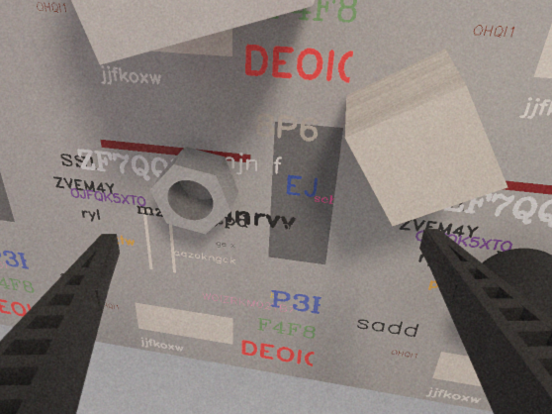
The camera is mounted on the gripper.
| claw tip to the nut distance | 8.4 cm |
| the cube at (421, 141) ahead of fingertips along the tool axis | 2.0 cm |
| distance camera to the cap | 19.1 cm |
